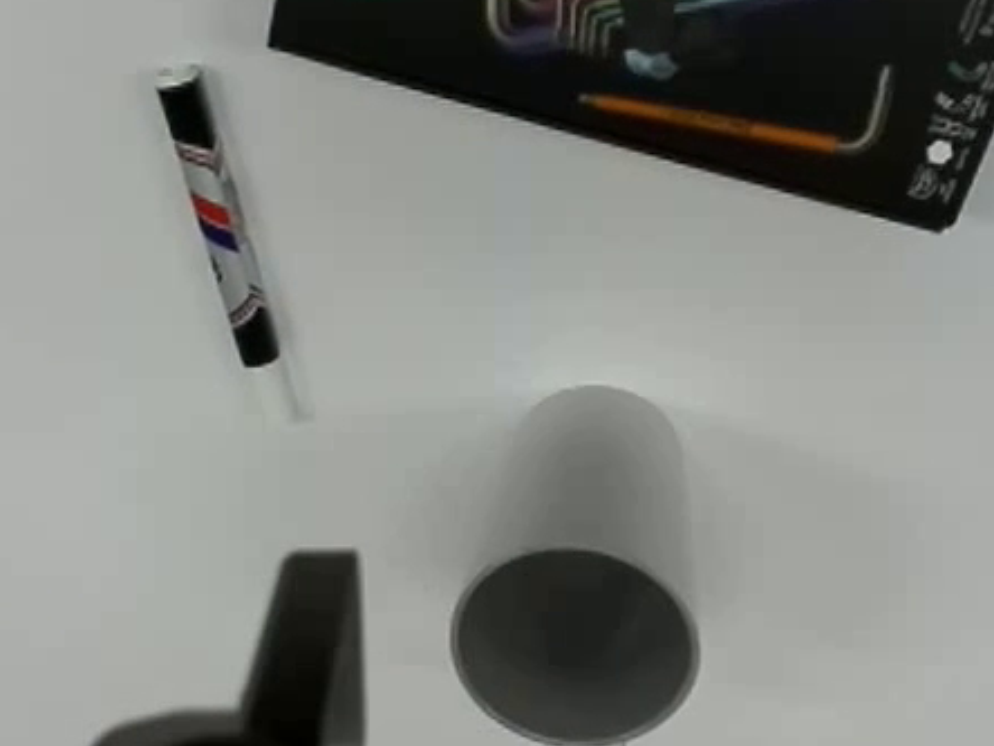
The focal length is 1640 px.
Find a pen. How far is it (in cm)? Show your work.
Location: (182, 86)
Edges: (174, 68), (279, 418)
Span in the image = sqrt((279 - 174)^2 + (418 - 68)^2) = 365 px
Actual span ≈ 14.4 cm
Depth = focal length * actual span / span in the image = 1640 * 14.4 / 365 = 64.7 cm
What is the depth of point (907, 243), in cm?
60.4
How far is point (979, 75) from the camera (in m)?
0.539
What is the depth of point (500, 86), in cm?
56.0
